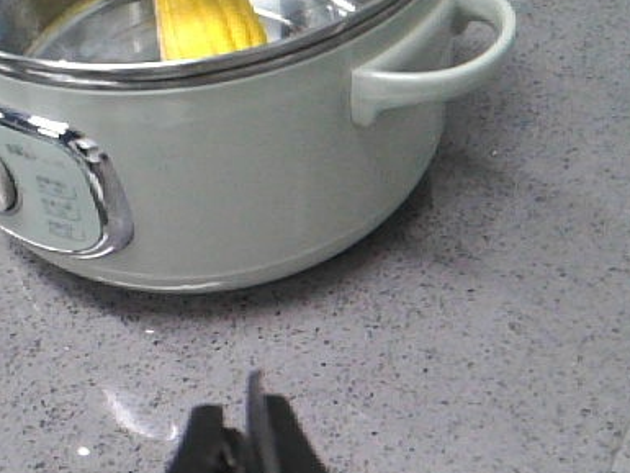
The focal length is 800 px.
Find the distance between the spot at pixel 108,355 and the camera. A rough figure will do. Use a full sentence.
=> The spot at pixel 108,355 has a depth from the camera of 356 mm.
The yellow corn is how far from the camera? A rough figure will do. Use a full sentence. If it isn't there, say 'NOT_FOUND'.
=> From where the picture was taken, the yellow corn is about 369 mm away.
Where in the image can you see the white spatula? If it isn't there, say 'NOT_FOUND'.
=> NOT_FOUND
